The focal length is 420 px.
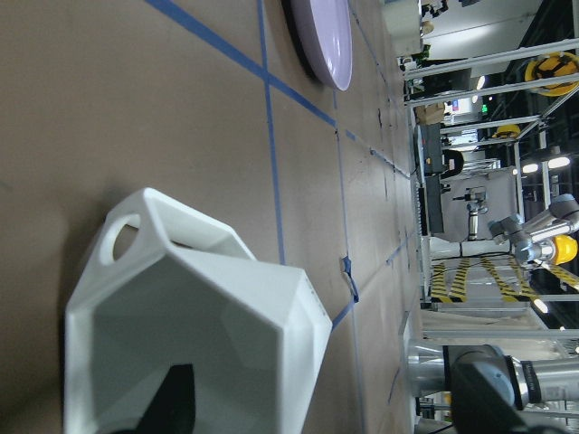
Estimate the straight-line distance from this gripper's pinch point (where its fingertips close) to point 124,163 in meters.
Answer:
0.115

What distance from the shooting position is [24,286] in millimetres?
127

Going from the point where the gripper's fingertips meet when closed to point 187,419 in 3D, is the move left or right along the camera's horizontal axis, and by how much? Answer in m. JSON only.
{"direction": "left", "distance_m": 0.045}

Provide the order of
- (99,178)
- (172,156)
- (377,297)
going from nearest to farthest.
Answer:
(99,178) < (172,156) < (377,297)

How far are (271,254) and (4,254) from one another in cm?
20.3

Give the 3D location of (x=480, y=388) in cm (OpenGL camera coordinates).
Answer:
(5.6, -5.1, -12.5)

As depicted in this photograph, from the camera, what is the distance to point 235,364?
0.122 m

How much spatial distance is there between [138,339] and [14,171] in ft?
0.213

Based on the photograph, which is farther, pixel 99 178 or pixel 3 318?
pixel 99 178

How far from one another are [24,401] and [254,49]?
0.266 meters

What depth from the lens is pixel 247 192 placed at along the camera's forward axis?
0.924ft

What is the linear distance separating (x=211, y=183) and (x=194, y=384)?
12.9cm

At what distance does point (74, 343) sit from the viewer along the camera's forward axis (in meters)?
0.136

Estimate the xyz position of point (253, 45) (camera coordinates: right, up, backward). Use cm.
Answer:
(-2.9, 12.7, -31.1)

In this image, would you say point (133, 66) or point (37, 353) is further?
point (133, 66)

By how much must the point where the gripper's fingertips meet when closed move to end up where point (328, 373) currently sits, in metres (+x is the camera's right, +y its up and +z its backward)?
(0.024, -0.103, -0.267)

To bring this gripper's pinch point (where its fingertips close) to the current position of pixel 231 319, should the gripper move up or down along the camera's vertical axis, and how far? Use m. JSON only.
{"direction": "up", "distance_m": 0.028}

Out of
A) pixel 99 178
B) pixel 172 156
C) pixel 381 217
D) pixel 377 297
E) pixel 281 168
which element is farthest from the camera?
pixel 381 217

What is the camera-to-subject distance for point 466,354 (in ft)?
3.301

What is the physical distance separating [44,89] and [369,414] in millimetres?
611

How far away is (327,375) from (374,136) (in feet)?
1.964

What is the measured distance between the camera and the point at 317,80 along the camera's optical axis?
48.0cm

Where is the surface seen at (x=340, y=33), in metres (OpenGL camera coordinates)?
(0.061, 0.234, -0.537)

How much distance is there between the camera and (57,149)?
142 mm

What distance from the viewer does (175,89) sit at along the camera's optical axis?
0.692 ft

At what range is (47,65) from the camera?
14.1 cm

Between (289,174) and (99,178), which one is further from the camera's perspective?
(289,174)
